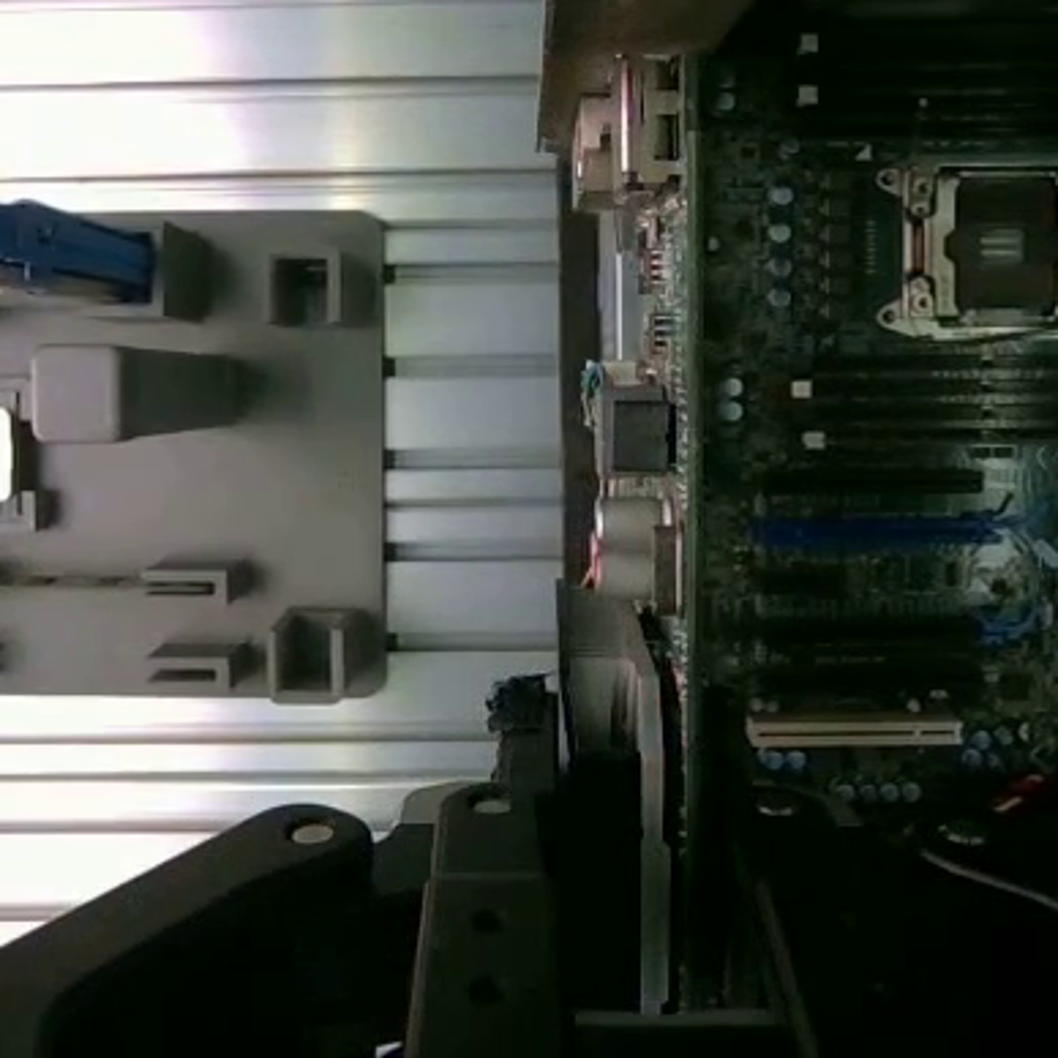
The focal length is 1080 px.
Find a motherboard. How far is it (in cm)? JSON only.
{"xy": [1002, 314], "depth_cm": 43.5}
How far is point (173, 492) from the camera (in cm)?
45.9
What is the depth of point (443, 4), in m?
0.45
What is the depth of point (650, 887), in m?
0.12
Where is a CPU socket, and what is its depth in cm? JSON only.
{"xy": [1007, 246], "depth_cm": 43.4}
